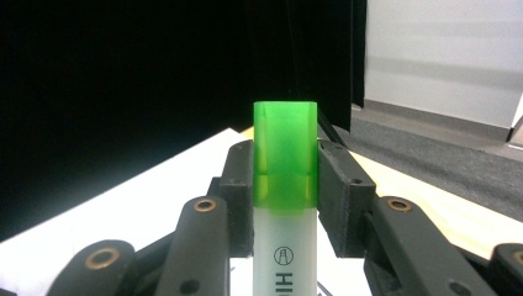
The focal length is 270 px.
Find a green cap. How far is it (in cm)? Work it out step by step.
Location: (285, 120)
Edge pixels: (284, 101), (284, 209)
Span in pixels = 209 - 101 = 108 px
True span: about 3.8 cm
Distance from the camera = focal length * true span / span in pixels = 270 * 3.8 / 108 = 9.5 cm
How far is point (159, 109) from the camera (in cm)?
97.7
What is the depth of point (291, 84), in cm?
134.2
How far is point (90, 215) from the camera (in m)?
0.391
